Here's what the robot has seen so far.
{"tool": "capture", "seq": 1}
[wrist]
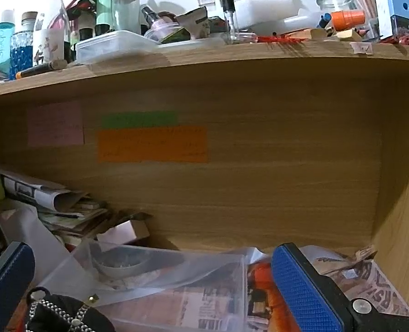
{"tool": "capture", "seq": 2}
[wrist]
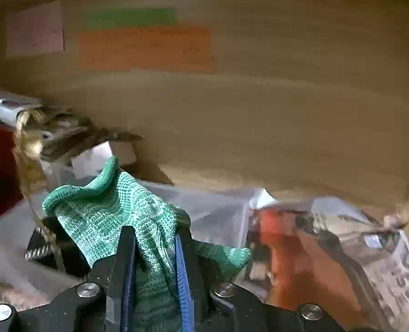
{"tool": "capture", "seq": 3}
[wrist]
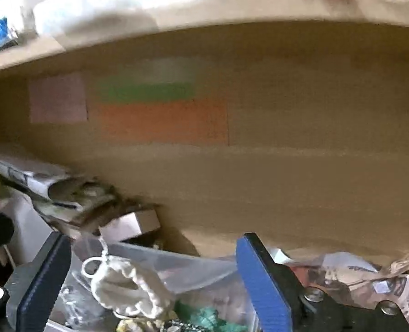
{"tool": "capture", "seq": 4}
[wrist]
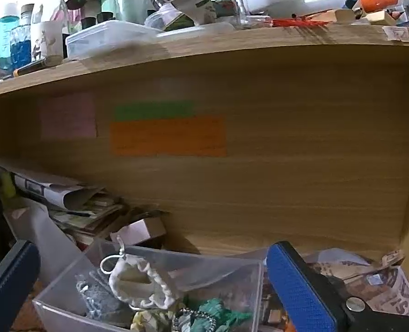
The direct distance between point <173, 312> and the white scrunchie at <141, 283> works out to 0.05 m.
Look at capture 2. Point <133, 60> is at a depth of 0.37 m.
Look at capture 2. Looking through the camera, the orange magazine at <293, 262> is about 0.33 m away.
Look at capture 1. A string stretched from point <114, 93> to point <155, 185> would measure 0.18 m.
